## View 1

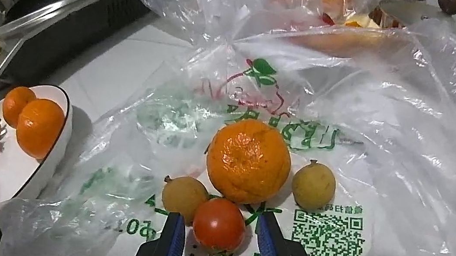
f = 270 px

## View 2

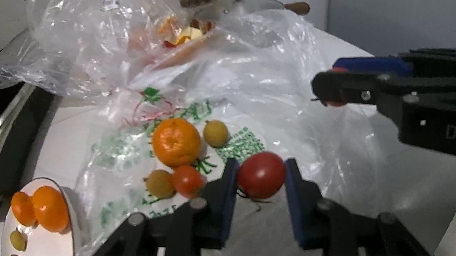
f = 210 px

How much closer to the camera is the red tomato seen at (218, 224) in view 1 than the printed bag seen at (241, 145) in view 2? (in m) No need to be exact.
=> 0.08 m
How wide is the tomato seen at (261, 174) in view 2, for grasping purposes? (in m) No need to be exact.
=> approximately 0.03 m
